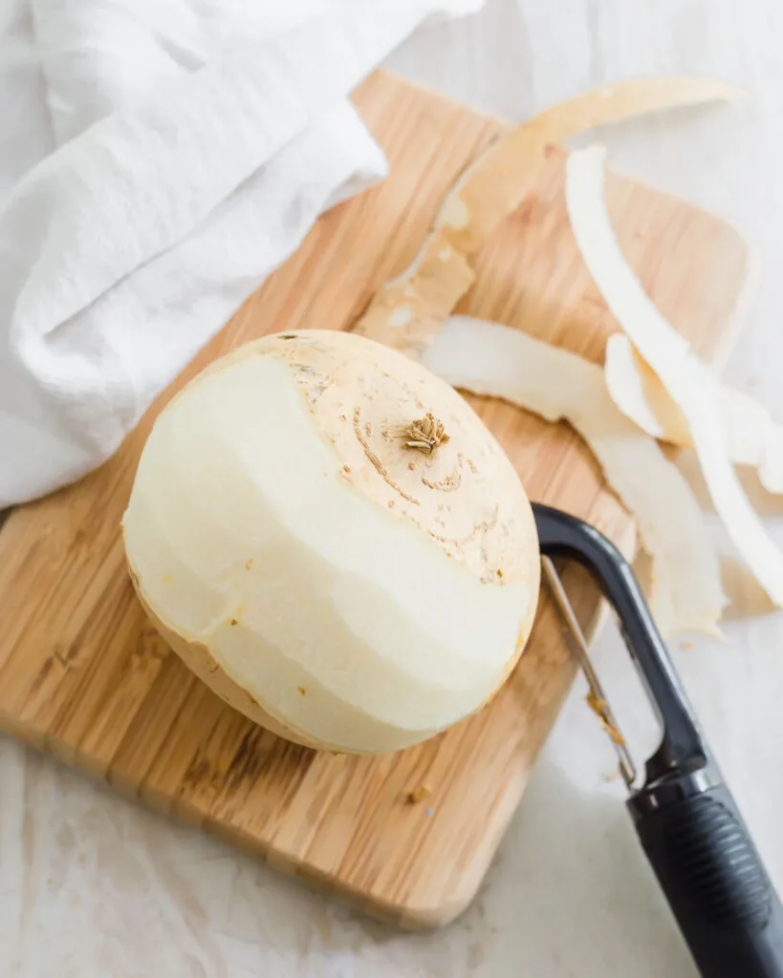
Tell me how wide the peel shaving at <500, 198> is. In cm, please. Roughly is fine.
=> around 2 cm
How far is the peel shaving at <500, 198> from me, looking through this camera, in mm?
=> around 394 mm
